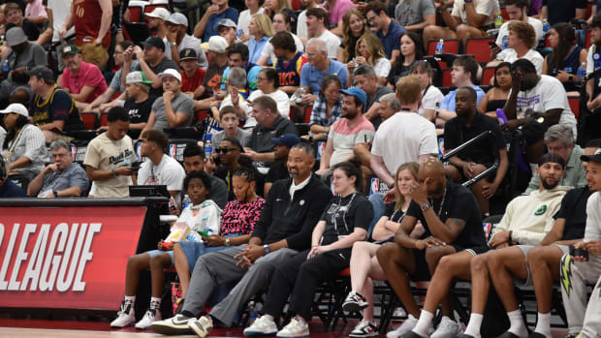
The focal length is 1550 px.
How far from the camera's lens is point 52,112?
20.7 meters

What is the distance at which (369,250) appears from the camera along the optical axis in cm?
1192

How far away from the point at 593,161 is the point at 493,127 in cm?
396

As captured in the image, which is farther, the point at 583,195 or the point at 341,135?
the point at 341,135

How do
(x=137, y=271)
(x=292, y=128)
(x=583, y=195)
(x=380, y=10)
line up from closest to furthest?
(x=583, y=195) < (x=137, y=271) < (x=292, y=128) < (x=380, y=10)

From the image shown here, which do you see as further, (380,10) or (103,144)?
(380,10)

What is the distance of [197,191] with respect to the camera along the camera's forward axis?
45.6ft

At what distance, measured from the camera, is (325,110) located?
17.6 m

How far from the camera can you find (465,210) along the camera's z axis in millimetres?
11349

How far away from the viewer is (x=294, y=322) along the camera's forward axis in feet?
38.9

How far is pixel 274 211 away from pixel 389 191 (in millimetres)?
1013

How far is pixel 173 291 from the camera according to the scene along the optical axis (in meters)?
13.3

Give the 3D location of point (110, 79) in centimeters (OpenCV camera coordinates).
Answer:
(-303, -143, 2471)

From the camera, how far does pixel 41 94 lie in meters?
21.0

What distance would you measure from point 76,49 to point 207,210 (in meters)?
9.75

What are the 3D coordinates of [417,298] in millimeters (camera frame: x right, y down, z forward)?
(1057, 1175, 13986)

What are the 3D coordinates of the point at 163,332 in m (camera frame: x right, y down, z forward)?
(-1.08, 1.29, 12.19)

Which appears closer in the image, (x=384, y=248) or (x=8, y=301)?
(x=384, y=248)

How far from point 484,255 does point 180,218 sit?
4.02 metres

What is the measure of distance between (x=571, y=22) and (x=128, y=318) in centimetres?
906

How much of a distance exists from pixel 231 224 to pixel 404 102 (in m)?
2.02

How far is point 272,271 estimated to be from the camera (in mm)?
12629

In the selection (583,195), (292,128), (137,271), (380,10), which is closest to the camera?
(583,195)
